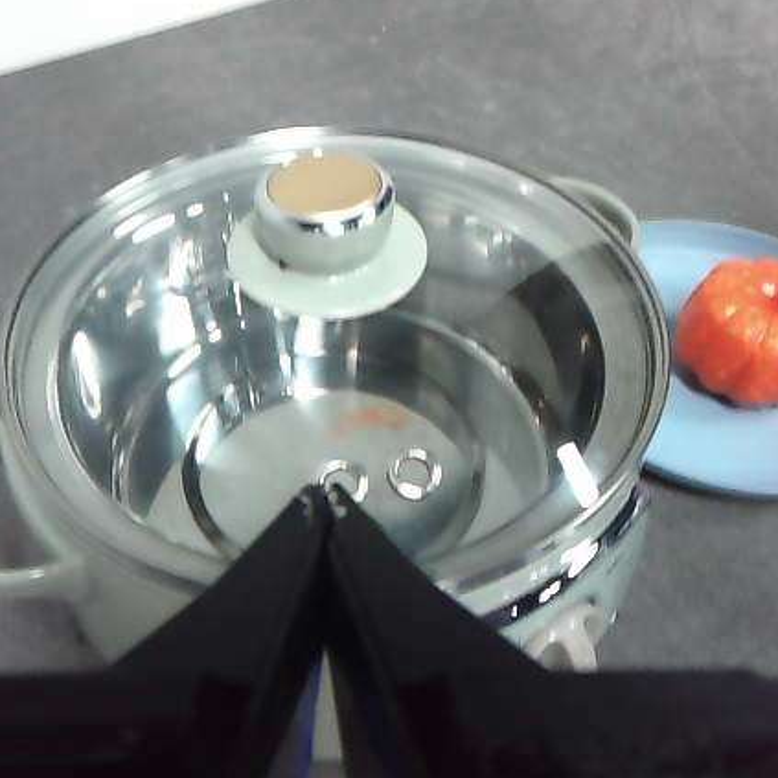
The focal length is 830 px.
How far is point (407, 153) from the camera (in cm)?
37.8
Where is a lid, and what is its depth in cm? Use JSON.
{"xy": [429, 337], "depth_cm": 40.7}
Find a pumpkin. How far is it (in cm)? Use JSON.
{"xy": [760, 324], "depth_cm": 40.3}
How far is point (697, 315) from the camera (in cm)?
42.2
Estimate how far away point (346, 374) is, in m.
0.438
